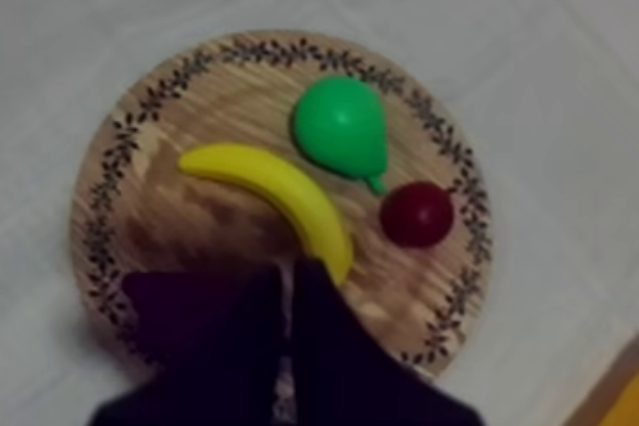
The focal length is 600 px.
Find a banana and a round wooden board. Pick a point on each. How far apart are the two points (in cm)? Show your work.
Banana: at (241, 166), depth ≈ 40.4 cm
Round wooden board: at (158, 219), depth ≈ 40.9 cm
Offset across the image ≈ 7.1 cm
Depth offset = 40.9 − 40.4 = 0.5 cm
Distance = √(offset across the image² + depth offset²) = √(7.1² + 0.5²) = 7.1 cm
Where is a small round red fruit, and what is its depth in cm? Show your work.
Position in the image: (416, 215)
Opposite edges: (380, 214), (452, 214)
Size in pixels = 452 − 380 = 72 px
Actual size ≈ 5.1 cm
Depth = focal length × actual size / size in pixels = 600 × 5.1 / 72 = 42.5 cm
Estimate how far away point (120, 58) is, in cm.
44.2
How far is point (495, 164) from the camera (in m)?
0.468
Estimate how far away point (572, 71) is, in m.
0.516
